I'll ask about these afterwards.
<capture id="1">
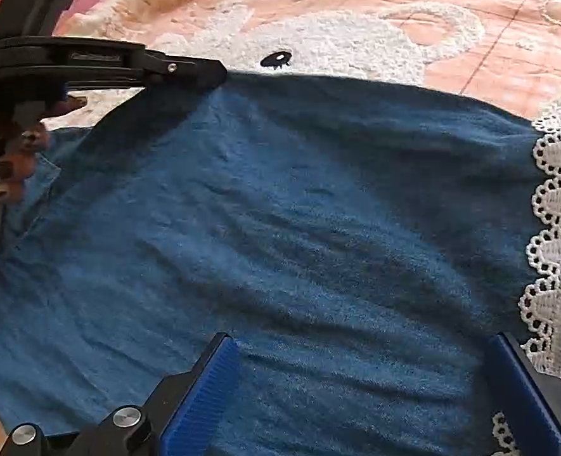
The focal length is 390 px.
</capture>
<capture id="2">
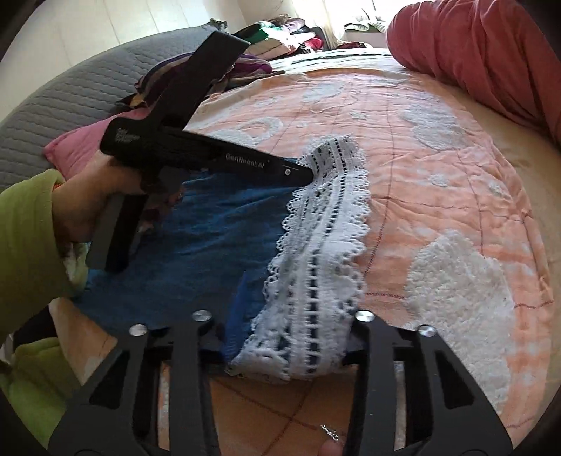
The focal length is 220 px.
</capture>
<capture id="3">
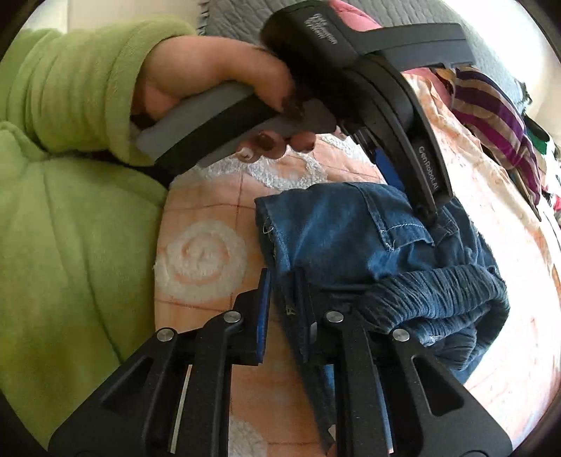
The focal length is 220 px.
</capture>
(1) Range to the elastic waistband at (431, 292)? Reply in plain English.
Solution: The z-distance from the camera to the elastic waistband at (431, 292) is 87 millimetres.
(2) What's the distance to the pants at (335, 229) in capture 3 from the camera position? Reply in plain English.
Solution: The pants at (335, 229) in capture 3 has a depth from the camera of 120 millimetres.
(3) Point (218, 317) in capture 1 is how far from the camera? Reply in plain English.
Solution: Point (218, 317) in capture 1 has a depth from the camera of 135 millimetres.
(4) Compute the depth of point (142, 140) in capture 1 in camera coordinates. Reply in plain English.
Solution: The distance from the camera to point (142, 140) in capture 1 is 235 millimetres.
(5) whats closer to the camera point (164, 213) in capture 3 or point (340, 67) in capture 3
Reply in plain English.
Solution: Looking at point (164, 213) in capture 3 and point (340, 67) in capture 3, the camera sits closer to point (340, 67) in capture 3.
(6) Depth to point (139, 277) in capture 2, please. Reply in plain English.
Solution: The depth of point (139, 277) in capture 2 is 150 millimetres.
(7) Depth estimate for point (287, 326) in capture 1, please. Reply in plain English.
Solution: The range from the camera to point (287, 326) in capture 1 is 124 millimetres.
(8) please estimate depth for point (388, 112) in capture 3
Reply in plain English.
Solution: The distance between the lens and point (388, 112) in capture 3 is 67 millimetres.
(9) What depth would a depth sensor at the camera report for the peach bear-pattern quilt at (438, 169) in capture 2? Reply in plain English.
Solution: The z-distance from the camera to the peach bear-pattern quilt at (438, 169) in capture 2 is 158 millimetres.
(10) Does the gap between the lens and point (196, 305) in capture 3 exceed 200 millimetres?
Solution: no
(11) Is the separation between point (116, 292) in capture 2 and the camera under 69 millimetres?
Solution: no
